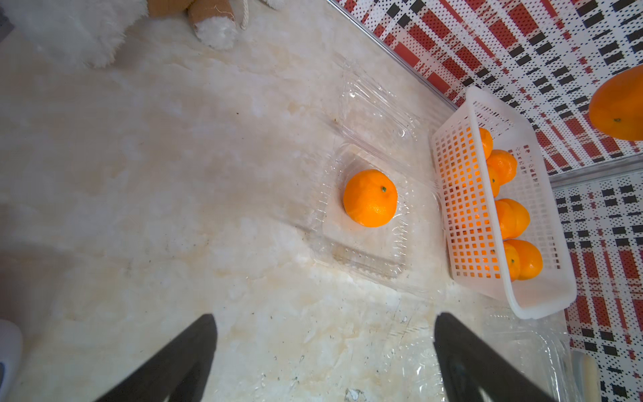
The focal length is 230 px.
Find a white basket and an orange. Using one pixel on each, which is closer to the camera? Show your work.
White basket: at (470, 173), depth: about 36.8 cm
Orange: at (371, 191), depth: about 28.1 cm
Depths: 28.1 < 36.8
Closer to the camera: orange
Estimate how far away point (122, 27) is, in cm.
18.9
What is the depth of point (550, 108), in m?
0.57
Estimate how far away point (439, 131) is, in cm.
44.5
